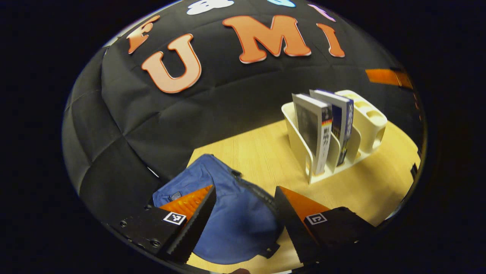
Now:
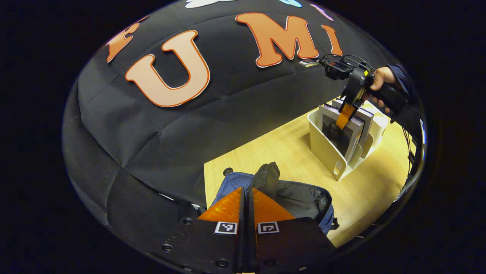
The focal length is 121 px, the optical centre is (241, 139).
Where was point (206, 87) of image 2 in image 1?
[198, 79]
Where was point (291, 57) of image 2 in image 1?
[276, 54]
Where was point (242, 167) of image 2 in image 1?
[222, 157]
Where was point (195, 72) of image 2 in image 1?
[190, 67]
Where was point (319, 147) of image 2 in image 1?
[294, 141]
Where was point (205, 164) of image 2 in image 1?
[194, 150]
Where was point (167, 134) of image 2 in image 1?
[165, 115]
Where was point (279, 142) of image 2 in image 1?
[262, 137]
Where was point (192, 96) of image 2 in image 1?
[187, 85]
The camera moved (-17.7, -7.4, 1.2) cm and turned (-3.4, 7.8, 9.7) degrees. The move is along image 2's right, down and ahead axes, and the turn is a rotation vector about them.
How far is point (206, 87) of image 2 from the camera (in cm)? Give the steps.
In image 1: (198, 79)
Lens distortion: too large to triangulate
Depth by eye ≈ 40.6 cm
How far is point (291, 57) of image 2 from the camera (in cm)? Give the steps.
In image 1: (276, 54)
Lens distortion: too large to triangulate
Depth by eye ≈ 36.3 cm
